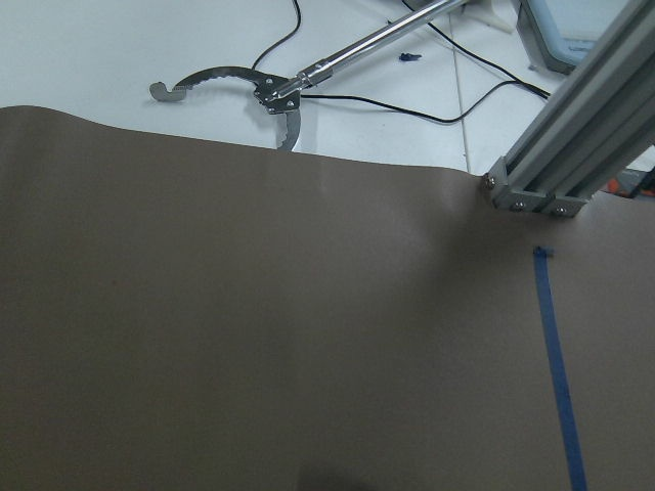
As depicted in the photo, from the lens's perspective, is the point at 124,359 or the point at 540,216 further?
the point at 540,216

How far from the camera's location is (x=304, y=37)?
0.56 m

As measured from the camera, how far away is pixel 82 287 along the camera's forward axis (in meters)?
0.28

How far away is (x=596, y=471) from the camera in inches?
10.91

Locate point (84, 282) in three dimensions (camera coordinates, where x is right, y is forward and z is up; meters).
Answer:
(-0.142, 0.278, -0.020)

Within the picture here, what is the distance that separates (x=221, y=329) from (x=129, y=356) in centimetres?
5.1

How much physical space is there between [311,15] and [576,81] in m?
0.40

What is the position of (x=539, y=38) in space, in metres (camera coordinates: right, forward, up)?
(0.280, 0.628, 0.278)

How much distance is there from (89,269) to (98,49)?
320 mm

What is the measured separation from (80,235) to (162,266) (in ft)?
0.18

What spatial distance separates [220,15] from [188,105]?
0.484 feet

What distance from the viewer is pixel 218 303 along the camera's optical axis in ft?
0.94

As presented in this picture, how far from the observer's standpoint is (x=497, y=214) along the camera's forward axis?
0.35 meters

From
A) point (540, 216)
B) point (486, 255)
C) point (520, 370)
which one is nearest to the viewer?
point (520, 370)

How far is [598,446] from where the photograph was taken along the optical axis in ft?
0.93

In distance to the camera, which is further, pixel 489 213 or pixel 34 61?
pixel 34 61

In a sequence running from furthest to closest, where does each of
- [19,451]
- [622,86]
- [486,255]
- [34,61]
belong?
[34,61], [486,255], [622,86], [19,451]

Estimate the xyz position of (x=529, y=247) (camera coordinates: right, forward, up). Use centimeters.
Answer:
(14.5, 34.2, 0.1)

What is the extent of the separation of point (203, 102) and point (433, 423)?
0.38 metres

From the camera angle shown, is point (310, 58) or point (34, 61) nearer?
point (34, 61)

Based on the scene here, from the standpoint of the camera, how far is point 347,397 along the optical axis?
0.895 feet

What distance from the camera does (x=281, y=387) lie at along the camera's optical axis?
26.9cm

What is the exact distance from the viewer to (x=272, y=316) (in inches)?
11.32
